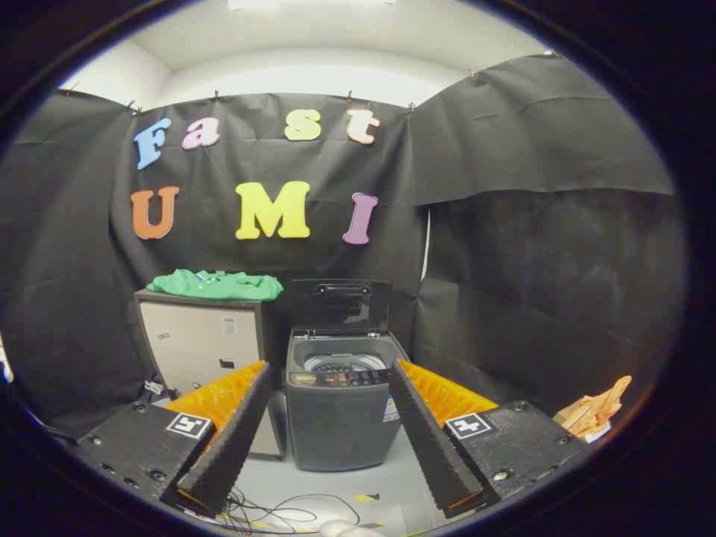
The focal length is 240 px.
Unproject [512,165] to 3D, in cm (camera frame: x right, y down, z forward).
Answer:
(54.0, -40.2, 61.7)

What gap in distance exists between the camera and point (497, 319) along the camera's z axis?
790 mm

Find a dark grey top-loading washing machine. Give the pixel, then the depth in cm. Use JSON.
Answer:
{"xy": [339, 418], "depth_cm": 58.6}

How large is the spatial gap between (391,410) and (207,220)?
1.18m

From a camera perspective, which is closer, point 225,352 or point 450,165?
point 225,352

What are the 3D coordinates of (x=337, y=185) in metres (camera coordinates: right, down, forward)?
(-0.094, -0.471, 1.119)

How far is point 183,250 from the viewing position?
0.96m

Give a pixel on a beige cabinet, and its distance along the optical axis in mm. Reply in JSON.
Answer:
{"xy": [201, 347], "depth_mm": 508}

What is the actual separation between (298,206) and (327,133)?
479 millimetres

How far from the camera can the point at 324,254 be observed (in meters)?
1.19

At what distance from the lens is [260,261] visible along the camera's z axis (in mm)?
1095

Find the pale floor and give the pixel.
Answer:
(335, 485)

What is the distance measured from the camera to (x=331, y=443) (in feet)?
2.08

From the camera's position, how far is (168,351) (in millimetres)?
480

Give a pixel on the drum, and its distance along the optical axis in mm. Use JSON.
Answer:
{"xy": [346, 362], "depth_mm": 785}

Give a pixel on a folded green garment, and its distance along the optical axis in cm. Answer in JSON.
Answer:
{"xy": [216, 284], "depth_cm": 55.4}

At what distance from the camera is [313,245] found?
1158mm

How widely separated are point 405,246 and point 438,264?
0.684 feet

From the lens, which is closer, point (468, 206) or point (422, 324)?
point (468, 206)

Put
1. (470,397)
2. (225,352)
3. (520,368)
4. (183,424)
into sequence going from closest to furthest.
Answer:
(183,424) → (470,397) → (225,352) → (520,368)

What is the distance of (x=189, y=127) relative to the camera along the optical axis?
0.81 m

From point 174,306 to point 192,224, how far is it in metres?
0.68
